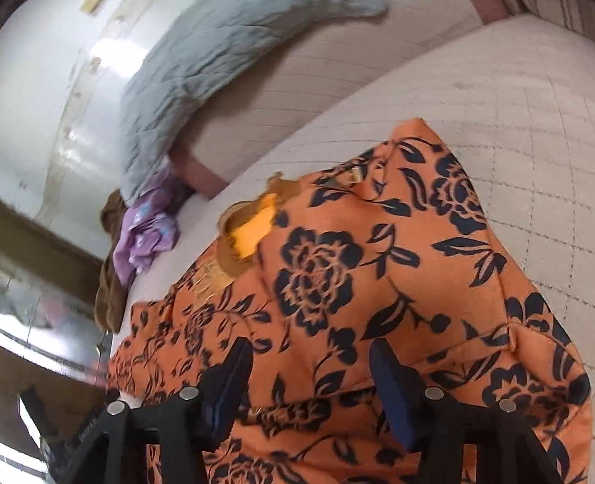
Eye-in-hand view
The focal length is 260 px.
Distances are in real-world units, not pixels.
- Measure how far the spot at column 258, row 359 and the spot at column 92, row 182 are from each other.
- Roughly 1.099 meters in a straight line.
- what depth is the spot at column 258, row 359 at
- 0.204 meters, roughly.
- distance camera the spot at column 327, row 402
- About 0.151 meters from the camera.
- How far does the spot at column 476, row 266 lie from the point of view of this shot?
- Its depth is about 0.120 meters.
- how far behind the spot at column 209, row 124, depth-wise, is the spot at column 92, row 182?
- The spot at column 92, row 182 is farther by 0.384 meters.
